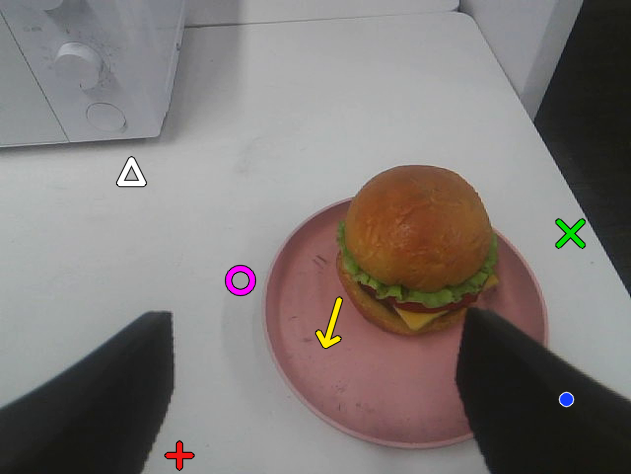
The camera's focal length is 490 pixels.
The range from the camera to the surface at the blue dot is 79 millimeters.
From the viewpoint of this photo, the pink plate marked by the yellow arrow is 361 millimeters away.
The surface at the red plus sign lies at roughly 327 millimeters from the camera.
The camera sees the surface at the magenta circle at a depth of 412 millimeters.
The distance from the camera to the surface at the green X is 435 millimeters.
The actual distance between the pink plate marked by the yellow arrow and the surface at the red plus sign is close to 120 millimeters.
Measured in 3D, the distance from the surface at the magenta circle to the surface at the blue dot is 350 millimeters.
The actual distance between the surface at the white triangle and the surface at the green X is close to 420 millimeters.
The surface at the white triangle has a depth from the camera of 503 millimeters.
